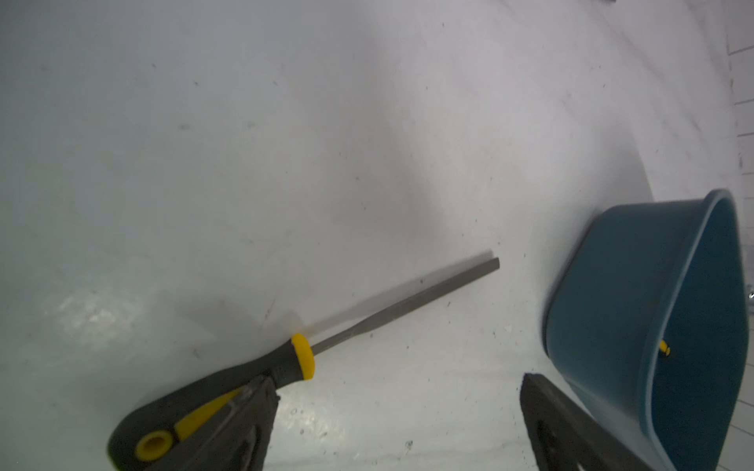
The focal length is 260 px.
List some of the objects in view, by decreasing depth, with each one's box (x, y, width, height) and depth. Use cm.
1. small yellow object: [291, 334, 24, 46]; 10.8 cm
2. small yellow object: [135, 430, 38, 32]; 8.7 cm

